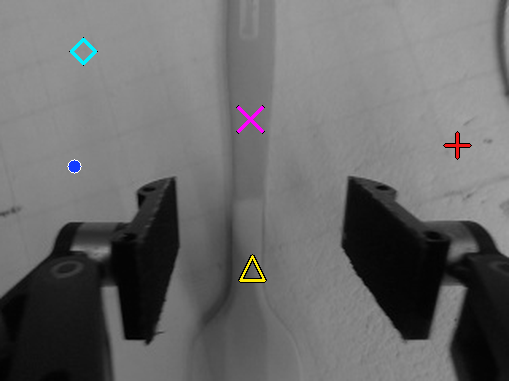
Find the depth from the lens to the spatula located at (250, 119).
Around 13.2 centimeters
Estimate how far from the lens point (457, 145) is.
Around 13.5 centimeters
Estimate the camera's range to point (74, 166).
Around 12.8 centimeters
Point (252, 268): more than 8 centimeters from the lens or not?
Yes
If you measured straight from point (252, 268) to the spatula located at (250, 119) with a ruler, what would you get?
Around 5.6 centimeters
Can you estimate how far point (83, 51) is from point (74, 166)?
Around 4.6 centimeters
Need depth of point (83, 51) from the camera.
Around 13.1 centimeters
